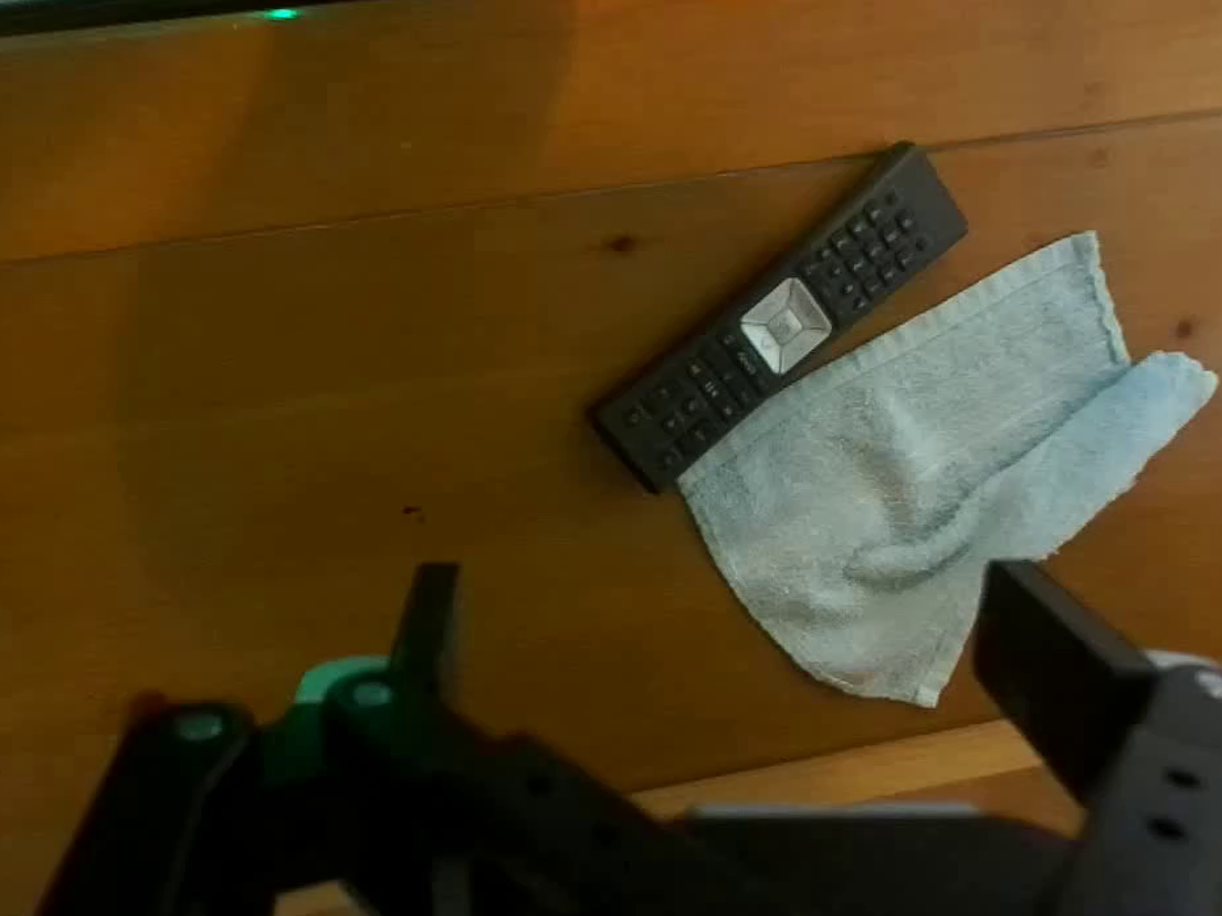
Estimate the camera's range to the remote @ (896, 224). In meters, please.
0.431 meters
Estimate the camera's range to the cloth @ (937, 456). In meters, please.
0.488 meters
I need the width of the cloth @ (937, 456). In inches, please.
5.5 inches
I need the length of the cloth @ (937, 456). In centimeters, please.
23.4 centimeters
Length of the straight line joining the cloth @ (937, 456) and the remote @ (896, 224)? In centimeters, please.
12.5 centimeters
